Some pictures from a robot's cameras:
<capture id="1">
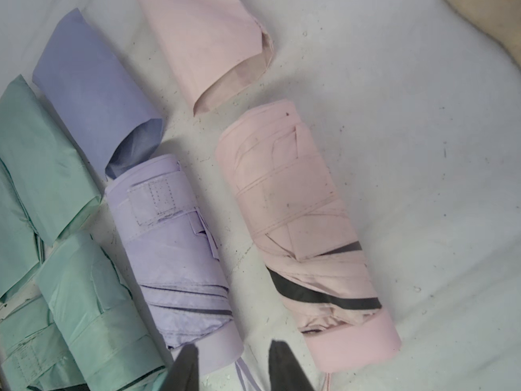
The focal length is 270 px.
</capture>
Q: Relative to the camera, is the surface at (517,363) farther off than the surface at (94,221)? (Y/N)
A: N
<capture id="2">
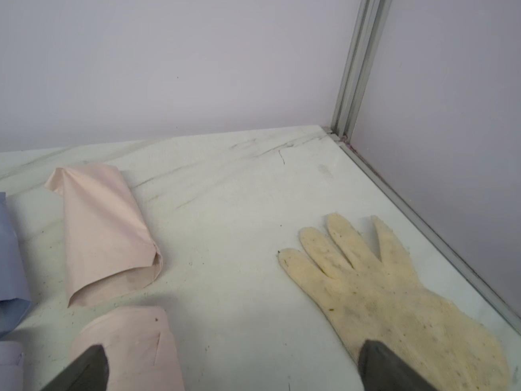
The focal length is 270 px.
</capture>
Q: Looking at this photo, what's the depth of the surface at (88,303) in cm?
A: The picture puts the surface at (88,303) at a depth of 21.5 centimeters.
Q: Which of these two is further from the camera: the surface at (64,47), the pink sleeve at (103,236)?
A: When the surface at (64,47) and the pink sleeve at (103,236) are compared by camera distance, the farther is the surface at (64,47).
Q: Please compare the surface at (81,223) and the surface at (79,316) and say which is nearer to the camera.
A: Of the surface at (79,316) and the surface at (81,223), the one nearer the lens is the surface at (79,316).
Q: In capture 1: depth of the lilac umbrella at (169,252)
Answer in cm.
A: The camera sees the lilac umbrella at (169,252) at a depth of 19.1 centimeters.
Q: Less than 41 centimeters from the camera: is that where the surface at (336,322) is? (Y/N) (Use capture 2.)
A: Y
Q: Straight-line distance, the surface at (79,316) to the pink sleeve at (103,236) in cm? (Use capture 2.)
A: The real-world distance between the surface at (79,316) and the pink sleeve at (103,236) is approximately 6.6 centimeters.
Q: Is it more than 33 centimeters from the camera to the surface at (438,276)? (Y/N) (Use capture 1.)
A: N
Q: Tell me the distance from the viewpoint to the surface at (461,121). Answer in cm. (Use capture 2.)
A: The depth at the surface at (461,121) is 32.0 centimeters.
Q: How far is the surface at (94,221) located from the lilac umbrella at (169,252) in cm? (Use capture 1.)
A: The 3D distance between the surface at (94,221) and the lilac umbrella at (169,252) comes to 12.2 centimeters.
